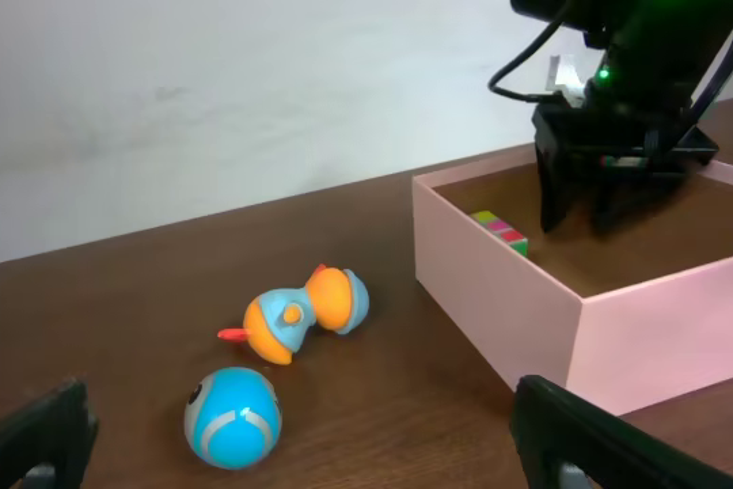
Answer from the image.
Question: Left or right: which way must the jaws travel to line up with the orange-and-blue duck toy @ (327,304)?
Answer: Right, no doubt.

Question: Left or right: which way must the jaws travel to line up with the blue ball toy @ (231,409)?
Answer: Left, no doubt.

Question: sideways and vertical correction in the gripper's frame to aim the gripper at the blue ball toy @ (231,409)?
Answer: It's 0.042 metres left and 0.121 metres down.

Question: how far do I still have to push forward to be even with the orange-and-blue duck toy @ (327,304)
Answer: Still 0.220 metres.

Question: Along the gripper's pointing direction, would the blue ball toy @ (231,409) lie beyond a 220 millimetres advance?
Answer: Nope.

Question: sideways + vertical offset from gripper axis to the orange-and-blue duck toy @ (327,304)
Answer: Go 0.017 metres right and 0.122 metres down.

